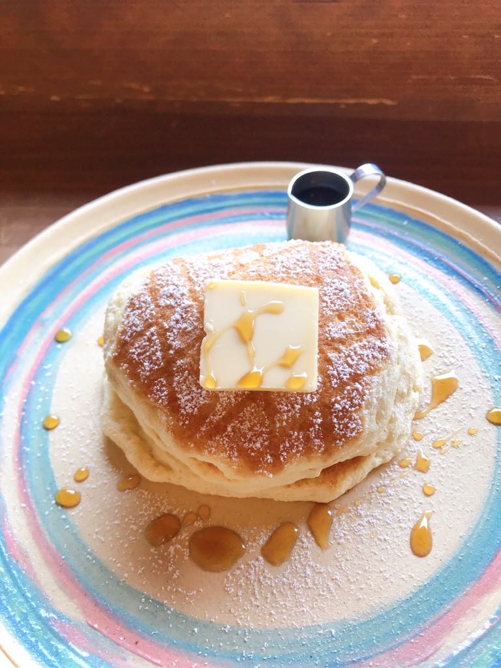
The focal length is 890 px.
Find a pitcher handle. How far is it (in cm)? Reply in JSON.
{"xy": [368, 172], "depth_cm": 42.5}
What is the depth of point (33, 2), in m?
0.46
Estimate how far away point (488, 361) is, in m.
0.40
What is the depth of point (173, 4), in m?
0.46
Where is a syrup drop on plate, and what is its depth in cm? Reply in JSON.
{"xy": [216, 548], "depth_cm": 35.6}
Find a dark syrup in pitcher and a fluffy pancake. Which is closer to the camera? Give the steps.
Dark syrup in pitcher: at (321, 196), depth ≈ 42.8 cm
Fluffy pancake: at (263, 419), depth ≈ 34.4 cm
Comparison: 34.4 < 42.8
Answer: fluffy pancake
